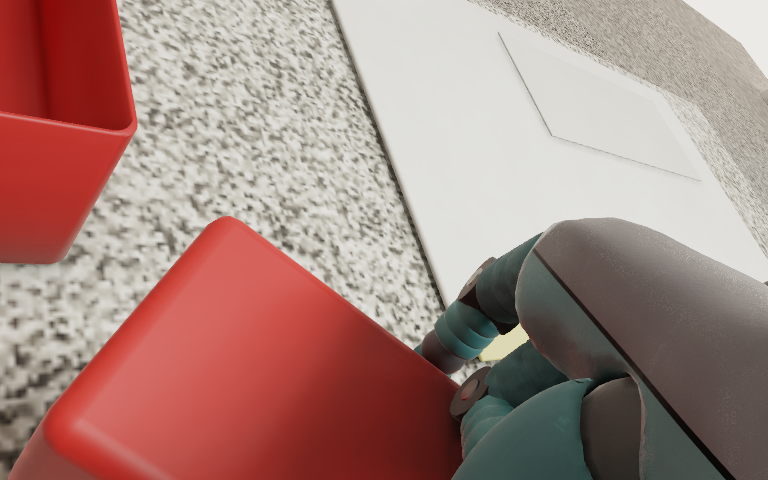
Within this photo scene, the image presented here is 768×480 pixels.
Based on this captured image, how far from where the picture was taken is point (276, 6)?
574mm

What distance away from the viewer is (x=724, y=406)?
6.4 cm

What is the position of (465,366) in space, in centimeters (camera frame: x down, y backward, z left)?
(9.5, -47.3, -6.1)

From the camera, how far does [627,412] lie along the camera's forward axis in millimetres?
77

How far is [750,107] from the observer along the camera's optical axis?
6.915 metres

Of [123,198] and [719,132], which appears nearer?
[123,198]

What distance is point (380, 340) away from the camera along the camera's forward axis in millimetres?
164

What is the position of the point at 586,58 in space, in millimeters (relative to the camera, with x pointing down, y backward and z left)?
(-304, -1049, -339)

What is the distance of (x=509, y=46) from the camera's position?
84.6 cm

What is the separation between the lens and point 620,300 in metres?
0.091

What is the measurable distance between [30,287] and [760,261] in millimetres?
1091

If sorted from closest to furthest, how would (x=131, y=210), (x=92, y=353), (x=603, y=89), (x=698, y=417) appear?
(x=698, y=417), (x=92, y=353), (x=131, y=210), (x=603, y=89)

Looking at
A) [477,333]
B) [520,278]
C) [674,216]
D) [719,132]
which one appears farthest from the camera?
[719,132]

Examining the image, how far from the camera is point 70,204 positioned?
0.912 feet

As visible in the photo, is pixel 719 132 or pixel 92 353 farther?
pixel 719 132

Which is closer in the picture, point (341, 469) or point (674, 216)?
point (341, 469)

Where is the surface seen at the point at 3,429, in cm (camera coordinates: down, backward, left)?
(8.1, -26.9, 16.4)

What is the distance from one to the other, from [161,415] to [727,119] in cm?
664.8

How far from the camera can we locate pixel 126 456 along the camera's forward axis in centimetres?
11.5

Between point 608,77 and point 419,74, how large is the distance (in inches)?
21.69

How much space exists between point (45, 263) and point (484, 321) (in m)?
0.243

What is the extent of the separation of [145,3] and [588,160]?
56.8 centimetres

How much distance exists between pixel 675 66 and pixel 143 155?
20.110 ft
